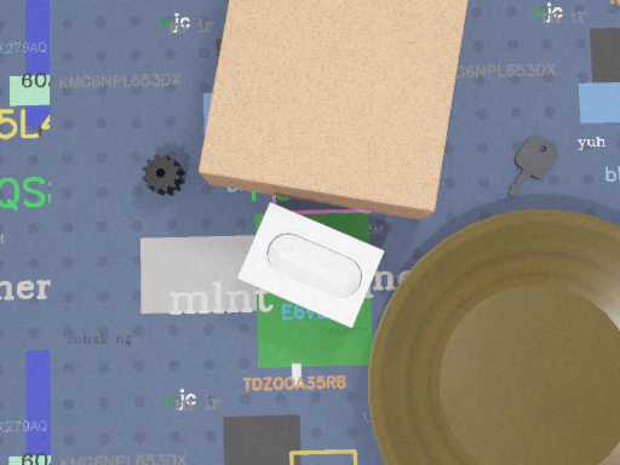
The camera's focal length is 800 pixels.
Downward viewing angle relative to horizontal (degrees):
86
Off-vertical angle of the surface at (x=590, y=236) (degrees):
65
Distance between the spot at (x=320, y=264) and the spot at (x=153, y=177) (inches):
4.5
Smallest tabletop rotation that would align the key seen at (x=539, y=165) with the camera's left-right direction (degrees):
54
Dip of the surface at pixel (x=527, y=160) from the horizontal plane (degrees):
0
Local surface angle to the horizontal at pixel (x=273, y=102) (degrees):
0
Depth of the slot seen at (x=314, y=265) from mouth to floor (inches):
0.6
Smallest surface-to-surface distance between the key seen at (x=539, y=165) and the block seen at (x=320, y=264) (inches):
3.5
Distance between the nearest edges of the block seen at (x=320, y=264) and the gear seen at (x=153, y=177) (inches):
2.3
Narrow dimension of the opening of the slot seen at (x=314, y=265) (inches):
1.0
